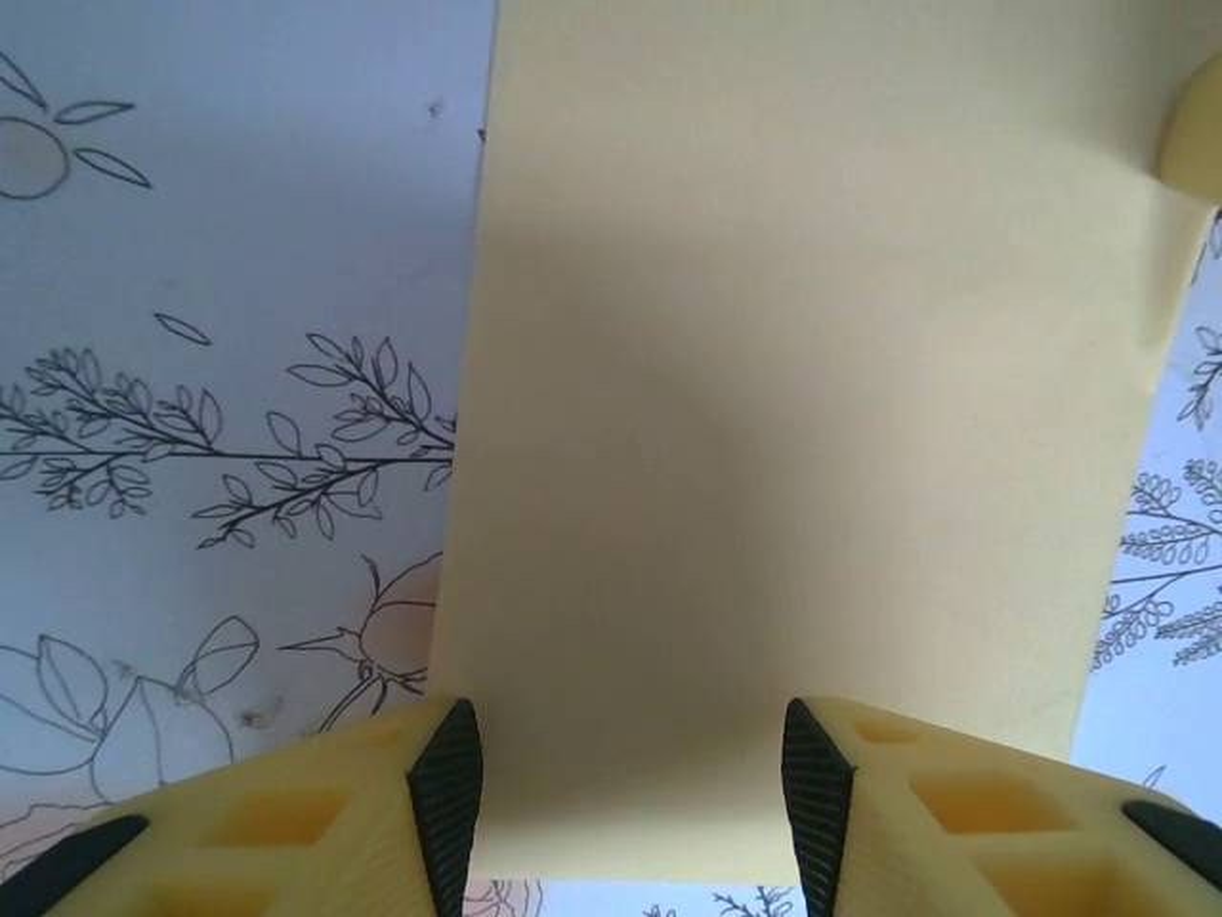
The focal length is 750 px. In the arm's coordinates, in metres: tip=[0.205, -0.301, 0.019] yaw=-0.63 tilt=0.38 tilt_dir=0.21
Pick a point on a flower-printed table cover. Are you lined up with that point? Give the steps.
Flower-printed table cover: at (239, 180)
Spot straight below the gripper: (619, 707)
Error right in the picture ≈ -0.040 m
Error up in the picture ≈ 0.067 m
Picture right, in the arm's axes = (cos(yaw), sin(yaw)) = (cos(-0.63), sin(-0.63)) = (0.808, -0.589)
Picture up, in the arm's axes = (-sin(yaw), cos(yaw)) = (0.589, 0.808)
Move = error right × picture right + error up × picture up = -0.040 × (0.808, -0.589) + 0.067 × (0.589, 0.808) = (0.007, 0.078) m
Target = tip + move = (0.205, -0.301) + (0.007, 0.078) = (0.212, -0.223) m
Length of the move = √(0.007² + 0.078²) = 0.078 m
Lined up (within 0.02 m)? 0.078 ≥ 0.02, so no
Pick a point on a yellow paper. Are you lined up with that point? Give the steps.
Yellow paper: at (833, 272)
Spot straight below the gripper: (619, 707)
Error right in the picture ≈ 0.029 m
Error up in the picture ≈ 0.057 m
Picture right, in the arm's axes = (cos(yaw), sin(yaw)) = (cos(-0.63), sin(-0.63)) = (0.808, -0.589)
Picture up, in the arm's axes = (-sin(yaw), cos(yaw)) = (0.589, 0.808)
Move = error right × picture right + error up × picture up = 0.029 × (0.808, -0.589) + 0.057 × (0.589, 0.808) = (0.057, 0.029) m
Target = tip + move = (0.205, -0.301) + (0.057, 0.029) = (0.262, -0.272) m
Length of the move = √(0.057² + 0.029²) = 0.064 m
Lined up (within 0.02 m)? 0.064 ≥ 0.02, so no
